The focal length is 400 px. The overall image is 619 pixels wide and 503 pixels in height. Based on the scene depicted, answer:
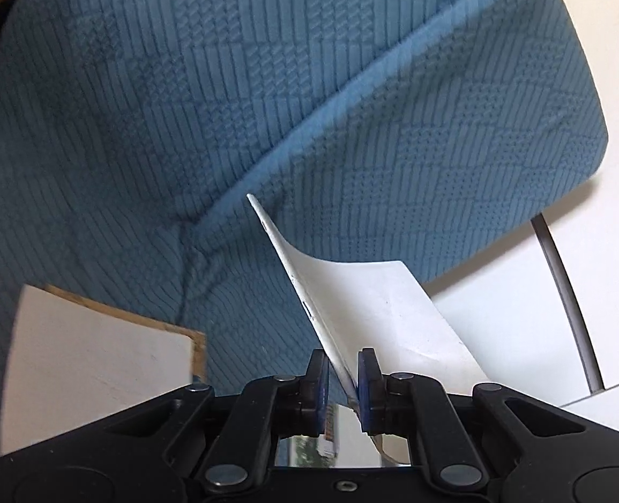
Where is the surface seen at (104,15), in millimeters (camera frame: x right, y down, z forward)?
(-212, -236, 313)

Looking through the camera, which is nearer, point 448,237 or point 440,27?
point 440,27

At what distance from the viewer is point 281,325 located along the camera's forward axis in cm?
56.2

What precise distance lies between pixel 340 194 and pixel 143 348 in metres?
0.286

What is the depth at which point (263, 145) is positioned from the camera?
1.453 feet

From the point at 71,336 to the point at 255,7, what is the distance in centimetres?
33.9

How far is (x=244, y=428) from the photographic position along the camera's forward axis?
7.6 centimetres

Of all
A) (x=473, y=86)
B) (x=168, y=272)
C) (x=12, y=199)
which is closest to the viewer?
(x=12, y=199)

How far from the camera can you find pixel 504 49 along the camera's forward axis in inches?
13.78

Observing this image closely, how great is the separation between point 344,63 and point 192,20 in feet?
0.529

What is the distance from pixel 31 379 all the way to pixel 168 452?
0.878 ft

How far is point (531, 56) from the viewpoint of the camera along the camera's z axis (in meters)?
0.359

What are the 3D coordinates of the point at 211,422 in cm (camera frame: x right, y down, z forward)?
(-2.4, 4.1, 8.8)

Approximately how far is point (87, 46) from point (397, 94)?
0.332 m

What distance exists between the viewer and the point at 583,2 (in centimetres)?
71.4

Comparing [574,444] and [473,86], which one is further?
[473,86]

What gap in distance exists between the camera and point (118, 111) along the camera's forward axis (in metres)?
0.397

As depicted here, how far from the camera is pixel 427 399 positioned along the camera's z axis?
0.288 feet

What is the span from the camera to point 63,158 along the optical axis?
0.394m

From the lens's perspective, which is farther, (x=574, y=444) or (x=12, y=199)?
(x=12, y=199)

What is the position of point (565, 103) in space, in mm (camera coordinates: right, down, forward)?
(317, -192, 407)

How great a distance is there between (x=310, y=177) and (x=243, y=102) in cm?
11.4

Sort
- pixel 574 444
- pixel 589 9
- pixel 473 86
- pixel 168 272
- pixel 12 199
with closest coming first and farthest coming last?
pixel 574 444
pixel 12 199
pixel 473 86
pixel 168 272
pixel 589 9
